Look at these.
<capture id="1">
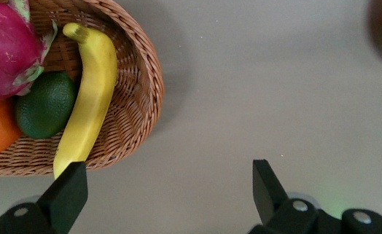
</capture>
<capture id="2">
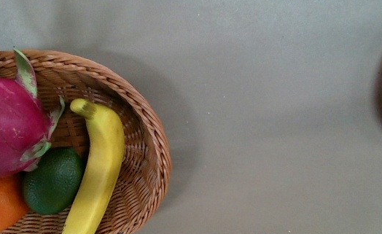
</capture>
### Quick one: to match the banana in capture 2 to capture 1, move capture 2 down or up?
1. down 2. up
2. up

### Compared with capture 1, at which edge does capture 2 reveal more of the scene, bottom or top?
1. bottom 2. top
2. top

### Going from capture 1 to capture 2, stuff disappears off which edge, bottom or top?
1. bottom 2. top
1. bottom

